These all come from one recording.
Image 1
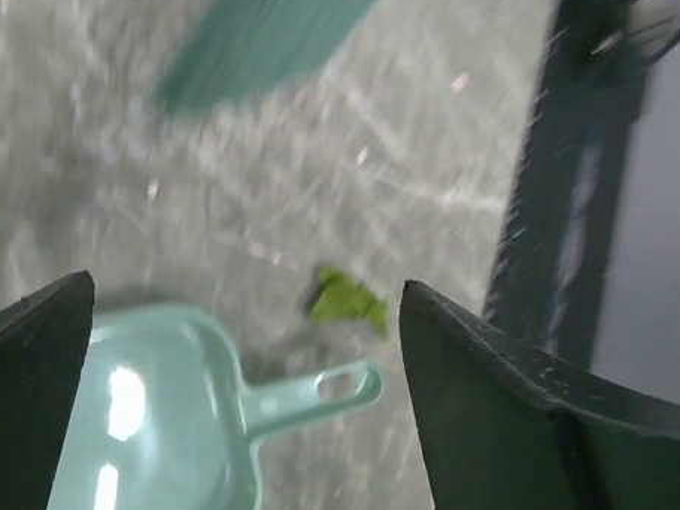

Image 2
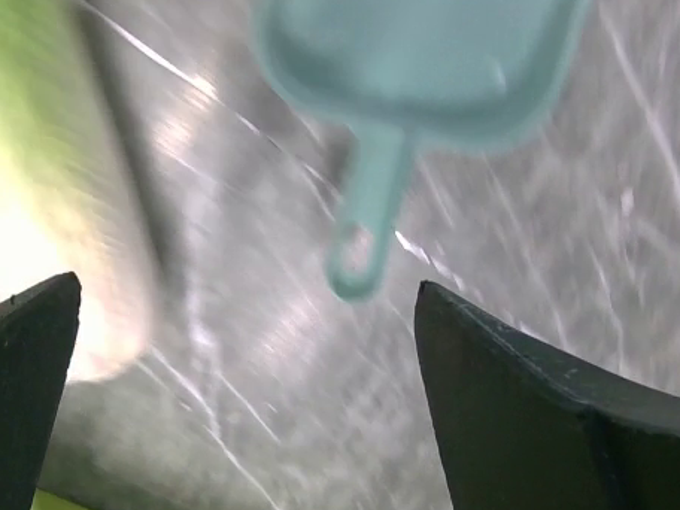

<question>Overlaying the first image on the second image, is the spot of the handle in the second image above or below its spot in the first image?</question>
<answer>above</answer>
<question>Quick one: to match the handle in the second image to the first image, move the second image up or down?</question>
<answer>down</answer>
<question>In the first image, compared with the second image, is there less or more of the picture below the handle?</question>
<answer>less</answer>
